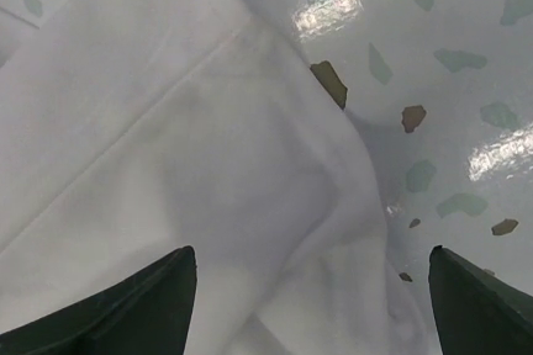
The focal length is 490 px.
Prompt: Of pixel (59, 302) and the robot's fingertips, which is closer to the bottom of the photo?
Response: Pixel (59, 302) is nearer the bottom of the photo than the robot's fingertips.

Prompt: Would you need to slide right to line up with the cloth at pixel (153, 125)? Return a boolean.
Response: False

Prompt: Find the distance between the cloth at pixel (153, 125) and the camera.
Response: The cloth at pixel (153, 125) sits 7.6 inches from the camera.

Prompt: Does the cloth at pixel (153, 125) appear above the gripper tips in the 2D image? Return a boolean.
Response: True.

